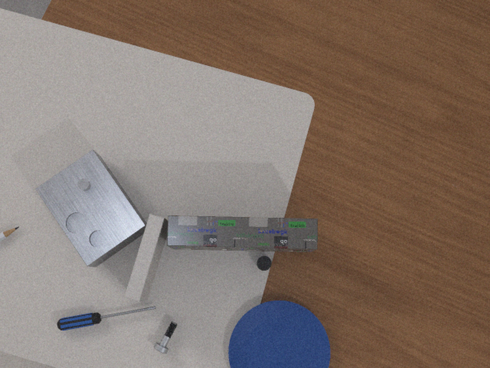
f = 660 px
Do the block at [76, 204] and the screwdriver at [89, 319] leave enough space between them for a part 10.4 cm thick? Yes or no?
No

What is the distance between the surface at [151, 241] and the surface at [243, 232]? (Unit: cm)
11.3

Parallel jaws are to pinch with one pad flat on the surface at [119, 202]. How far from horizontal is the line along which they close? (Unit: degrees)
90

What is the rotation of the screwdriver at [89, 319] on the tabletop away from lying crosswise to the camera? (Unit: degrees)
10

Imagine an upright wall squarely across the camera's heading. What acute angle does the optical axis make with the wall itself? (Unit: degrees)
9

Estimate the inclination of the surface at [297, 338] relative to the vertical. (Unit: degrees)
90

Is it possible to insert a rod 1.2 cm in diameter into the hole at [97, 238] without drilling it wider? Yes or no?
Yes

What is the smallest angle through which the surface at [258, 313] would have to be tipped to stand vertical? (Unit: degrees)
69

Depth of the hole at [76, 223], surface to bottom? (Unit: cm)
0.5

